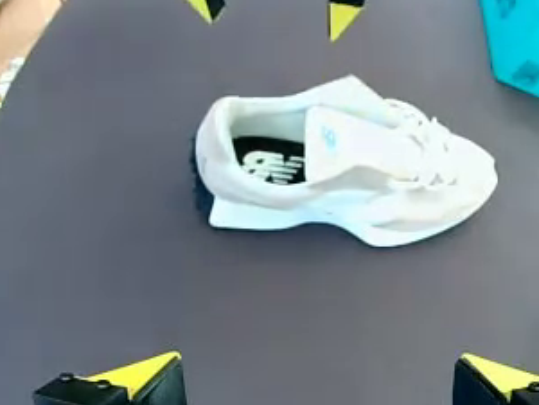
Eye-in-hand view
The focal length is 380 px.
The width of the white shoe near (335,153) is 13 cm.
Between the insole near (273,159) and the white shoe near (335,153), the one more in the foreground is the white shoe.
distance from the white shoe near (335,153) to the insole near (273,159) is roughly 7 cm
